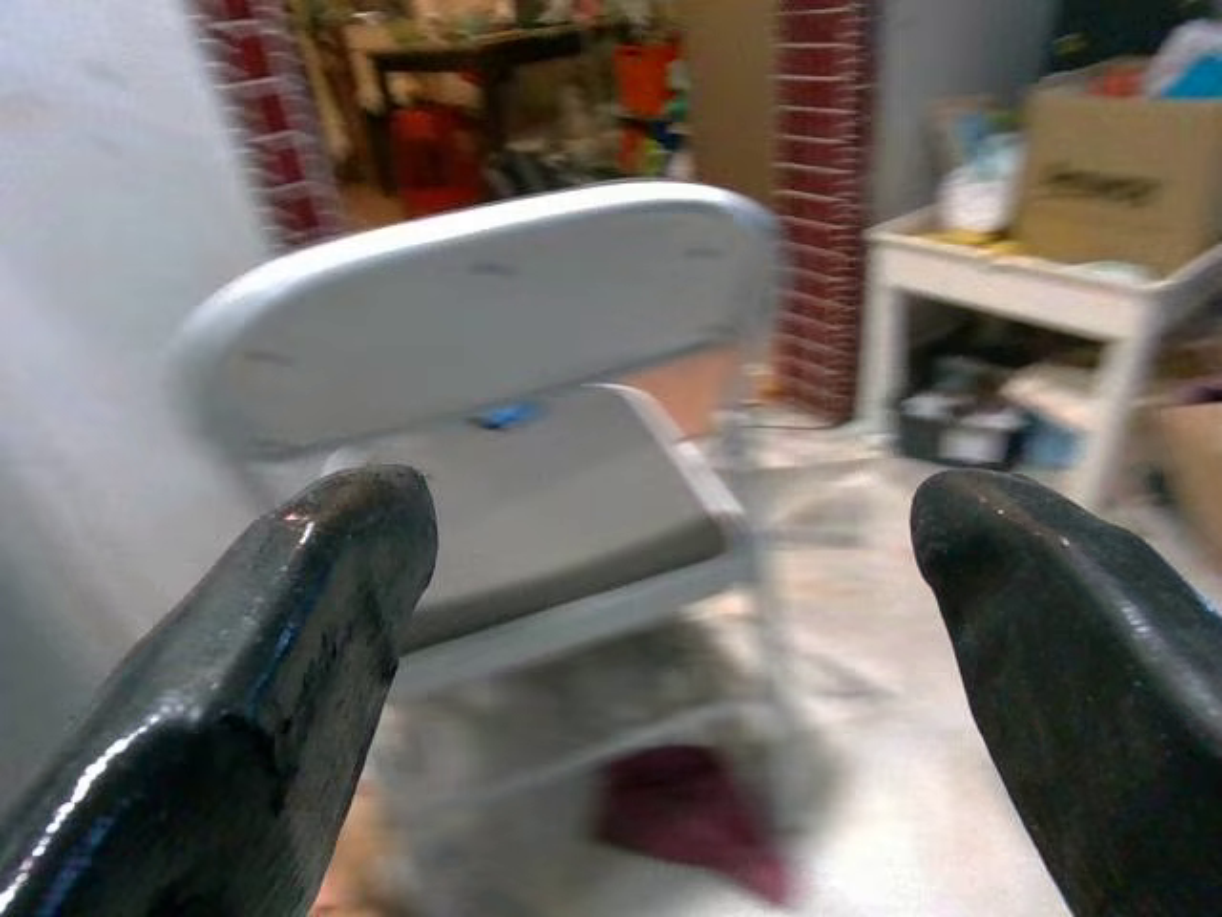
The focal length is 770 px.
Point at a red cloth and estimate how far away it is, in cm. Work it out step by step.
Pixel: (673, 803)
Edges: (685, 863), (722, 761)
Apparent span = √((722 - 685)² + (863 - 761)²) = 109 px
Real span ≈ 12.5 cm
Depth = focal length · real span / apparent span = 770 · 12.5 / 109 = 88.3 cm
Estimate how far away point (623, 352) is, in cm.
59.5
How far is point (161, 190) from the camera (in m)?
0.793
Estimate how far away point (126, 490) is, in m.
0.855
